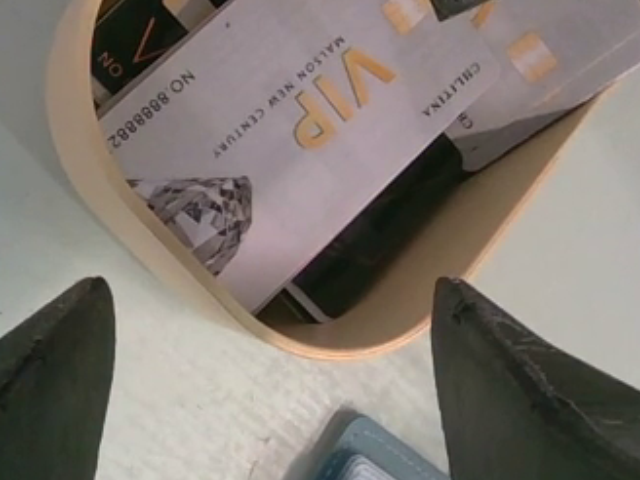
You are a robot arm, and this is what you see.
- estimated depth of pixel (198, 367): 8 inches
- range delta pixel (281, 151) minus pixel (215, 295): 1 inch
- pixel (227, 389) z-depth: 8 inches
- 3D dist pixel (613, 24) to pixel (215, 295): 4 inches
- which farther pixel (525, 40) vs pixel (61, 332): Pixel (525, 40)
- sensor-to-pixel (613, 24) distance: 8 inches
